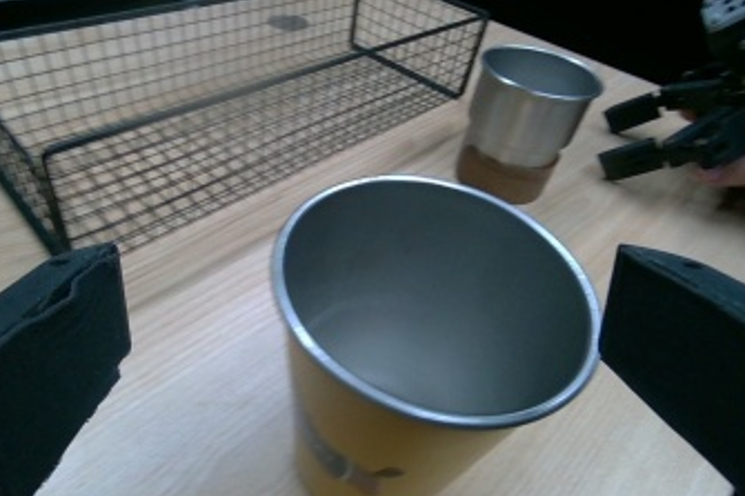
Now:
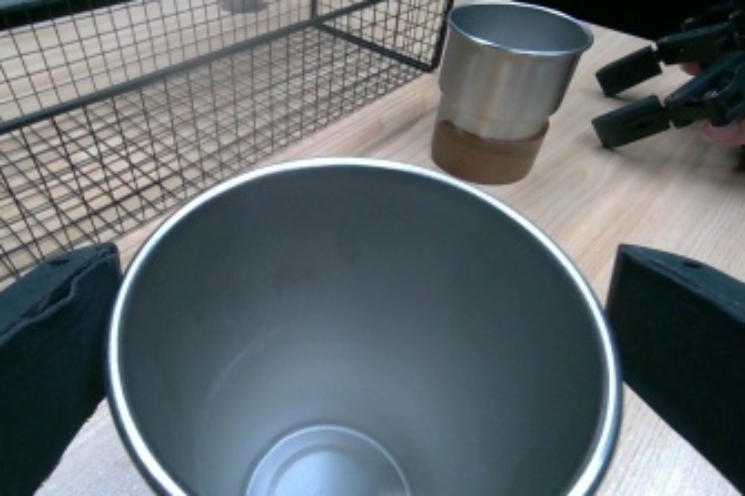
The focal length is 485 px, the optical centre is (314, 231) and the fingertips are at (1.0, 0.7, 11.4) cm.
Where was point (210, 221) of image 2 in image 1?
[316, 217]
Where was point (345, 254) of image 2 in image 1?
[403, 248]
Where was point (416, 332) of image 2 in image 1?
[455, 309]
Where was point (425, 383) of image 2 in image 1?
[458, 349]
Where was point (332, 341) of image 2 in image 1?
[387, 313]
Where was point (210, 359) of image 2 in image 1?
[304, 314]
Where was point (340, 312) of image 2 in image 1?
[397, 290]
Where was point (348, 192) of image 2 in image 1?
[409, 202]
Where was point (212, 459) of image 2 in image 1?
[301, 387]
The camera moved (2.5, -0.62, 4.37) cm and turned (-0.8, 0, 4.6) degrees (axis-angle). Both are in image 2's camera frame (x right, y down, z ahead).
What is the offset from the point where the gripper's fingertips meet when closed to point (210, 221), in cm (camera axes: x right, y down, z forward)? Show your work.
In image 1: (316, 217)
Lens distortion: small
Corrected for the turn = (316, 217) rotated by (0.8, 0, -4.6) degrees = (315, 210)
Shift in x = 315 - 210 = 105 px
Pixels from centre = 315 - 314 = 1 px
Depth = (focal length · move right - pixels from centre · move ahead) / shift = (485 · 2.5 - 1 · 4.37) / 105 = (1212.5 - 4.37) / 105 = 1208.13 / 105 = 11.5 cm
Right of the camera = (x - centre x) · depth / focal length = (210 - 314) · 11.5 / 485 = -2.5 cm
Down from the camera = (y - centre y) · depth / focal length = (221 - 231) · 11.5 / 485 = -0.2 cm
From the fingertips = (right, down, depth) - fingertips = (-2.5, -0.2, 11.5) - (1.0, 0.7, 11.4) = (-3.5, -0.9, 0.1) cm
Would the fingertips close on that exact spot? maybe
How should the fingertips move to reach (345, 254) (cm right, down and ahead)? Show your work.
In image 1: (403, 248)
Lens distortion: small
Corrected for the turn = (403, 248) rotated by (0.8, 0, -4.6) degrees = (404, 234)
Shift in x = 404 - 345 = 59 px
Pixels from centre = 404 - 314 = 90 px
Depth = (focal length · move right - pixels from centre · move ahead) / shift = (485 · 2.5 - 90 · 4.37) / 59 = (1212.5 - 393.3) / 59 = 819.2 / 59 = 13.9 cm
Right of the camera = (x - centre x) · depth / focal length = (345 - 314) · 13.9 / 485 = 0.9 cm
Down from the camera = (y - centre y) · depth / focal length = (254 - 231) · 13.9 / 485 = 0.7 cm
From the fingertips = (right, down, depth) - fingertips = (0.9, 0.7, 13.9) - (1.0, 0.7, 11.4) = (-0.1, 0.0, 2.5) cm
Would the fingertips close on that exact spot? no
